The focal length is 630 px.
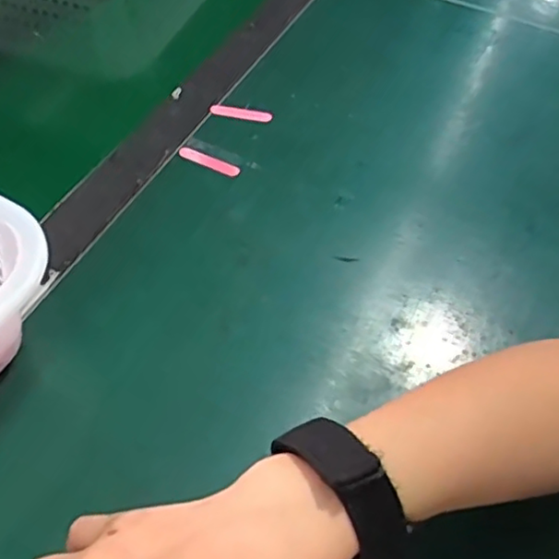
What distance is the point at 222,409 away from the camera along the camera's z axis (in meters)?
0.369

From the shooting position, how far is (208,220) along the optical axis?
0.453 meters

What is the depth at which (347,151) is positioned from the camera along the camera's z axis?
500 millimetres

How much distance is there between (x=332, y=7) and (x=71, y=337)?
43.4 centimetres

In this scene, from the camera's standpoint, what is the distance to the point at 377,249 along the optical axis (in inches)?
17.53

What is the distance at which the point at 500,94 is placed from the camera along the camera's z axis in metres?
0.544

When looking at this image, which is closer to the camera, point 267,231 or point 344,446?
point 344,446

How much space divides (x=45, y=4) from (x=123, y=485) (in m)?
0.549

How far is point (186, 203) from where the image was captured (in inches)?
18.16

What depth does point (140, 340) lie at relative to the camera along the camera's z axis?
0.387m

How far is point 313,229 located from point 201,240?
8.0 centimetres

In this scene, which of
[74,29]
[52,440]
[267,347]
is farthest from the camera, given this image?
[74,29]

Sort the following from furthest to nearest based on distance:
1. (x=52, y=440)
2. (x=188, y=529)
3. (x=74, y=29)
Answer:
(x=74, y=29), (x=52, y=440), (x=188, y=529)

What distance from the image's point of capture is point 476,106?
21.08 inches

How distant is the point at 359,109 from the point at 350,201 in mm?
105

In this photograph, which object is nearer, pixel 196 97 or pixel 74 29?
pixel 196 97

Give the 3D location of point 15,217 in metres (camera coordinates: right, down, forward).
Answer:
(-0.139, -0.033, 0.331)

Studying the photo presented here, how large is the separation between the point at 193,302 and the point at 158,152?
14.5 cm

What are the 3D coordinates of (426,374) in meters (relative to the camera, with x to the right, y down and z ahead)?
(0.090, 0.057, 0.389)

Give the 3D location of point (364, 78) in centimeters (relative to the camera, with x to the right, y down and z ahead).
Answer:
(7.7, -18.1, 55.4)

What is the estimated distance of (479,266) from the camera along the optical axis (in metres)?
0.434

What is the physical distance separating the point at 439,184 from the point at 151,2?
0.466 meters
